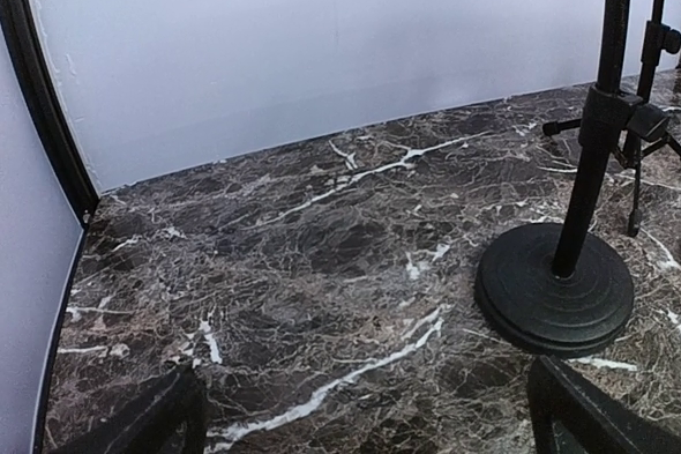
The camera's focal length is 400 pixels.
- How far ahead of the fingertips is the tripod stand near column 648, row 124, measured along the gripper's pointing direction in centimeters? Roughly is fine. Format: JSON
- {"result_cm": 8}
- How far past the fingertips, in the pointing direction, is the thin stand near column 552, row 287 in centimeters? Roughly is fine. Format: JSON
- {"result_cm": 12}
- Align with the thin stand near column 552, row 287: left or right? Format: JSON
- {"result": "right"}
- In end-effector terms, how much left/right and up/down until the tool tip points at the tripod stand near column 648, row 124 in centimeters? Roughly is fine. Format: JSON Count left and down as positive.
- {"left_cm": -13, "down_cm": -5}
